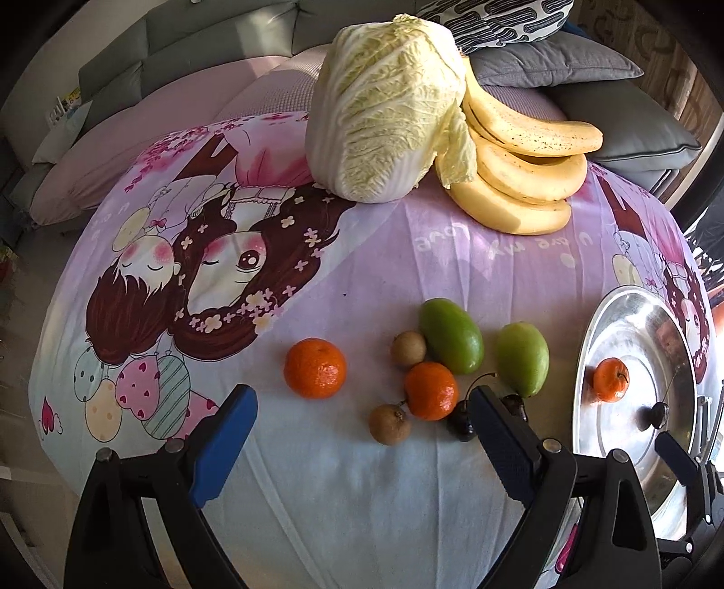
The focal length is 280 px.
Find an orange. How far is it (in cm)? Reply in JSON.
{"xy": [315, 367], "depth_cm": 16.1}
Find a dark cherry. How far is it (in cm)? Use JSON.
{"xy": [458, 424], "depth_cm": 15.6}
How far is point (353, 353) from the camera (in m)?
0.19
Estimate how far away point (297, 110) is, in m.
0.35
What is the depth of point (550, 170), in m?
0.18
